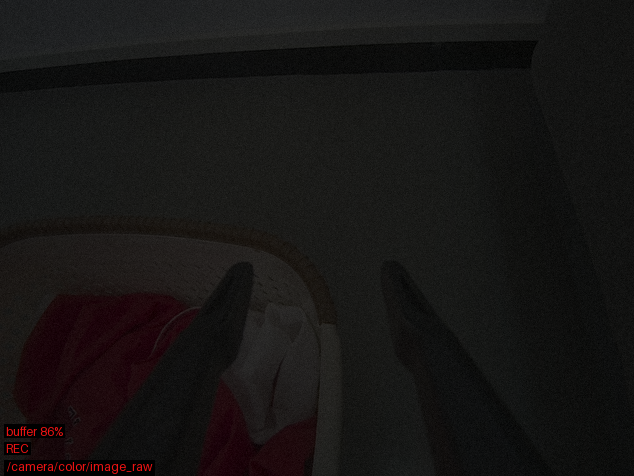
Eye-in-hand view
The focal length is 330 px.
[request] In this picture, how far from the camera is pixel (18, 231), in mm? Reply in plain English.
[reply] 229 mm.
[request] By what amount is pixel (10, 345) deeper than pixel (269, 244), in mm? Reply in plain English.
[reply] By about 50 mm.
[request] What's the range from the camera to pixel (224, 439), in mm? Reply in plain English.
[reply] About 214 mm.
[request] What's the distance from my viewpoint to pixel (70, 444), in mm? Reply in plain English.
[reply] The depth is 231 mm.
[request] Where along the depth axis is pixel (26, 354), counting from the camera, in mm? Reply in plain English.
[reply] Around 258 mm.
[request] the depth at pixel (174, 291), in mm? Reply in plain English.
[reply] Close to 286 mm.
